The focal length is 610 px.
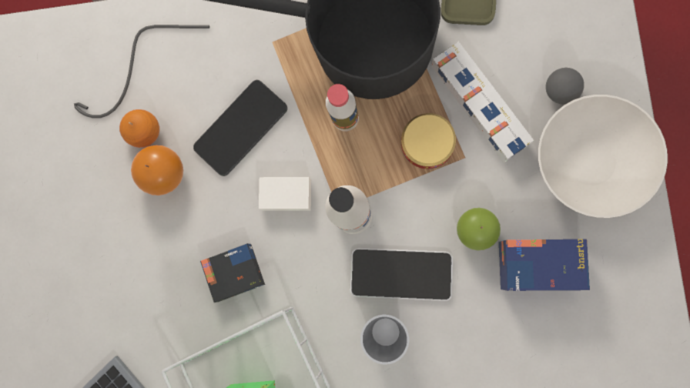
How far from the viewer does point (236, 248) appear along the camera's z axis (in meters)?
0.955

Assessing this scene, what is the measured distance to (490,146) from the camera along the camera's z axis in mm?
970

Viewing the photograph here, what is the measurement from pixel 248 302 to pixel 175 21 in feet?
1.625

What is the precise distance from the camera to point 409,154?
37.14 inches

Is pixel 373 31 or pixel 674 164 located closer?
pixel 373 31

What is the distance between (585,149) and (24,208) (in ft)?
3.045

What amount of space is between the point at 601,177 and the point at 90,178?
83.3cm

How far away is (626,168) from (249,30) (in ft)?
2.134

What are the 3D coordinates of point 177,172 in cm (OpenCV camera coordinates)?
(-26.5, -3.3, 95.6)

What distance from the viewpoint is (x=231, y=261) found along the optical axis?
953mm

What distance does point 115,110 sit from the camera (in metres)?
1.027

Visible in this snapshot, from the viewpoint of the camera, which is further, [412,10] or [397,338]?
[412,10]

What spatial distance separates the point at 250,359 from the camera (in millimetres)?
960

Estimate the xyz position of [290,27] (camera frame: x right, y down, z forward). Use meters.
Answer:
(-0.092, -0.282, 1.022)

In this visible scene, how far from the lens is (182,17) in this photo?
3.414 ft

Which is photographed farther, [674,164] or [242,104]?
[674,164]

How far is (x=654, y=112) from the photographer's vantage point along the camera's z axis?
1.661 m
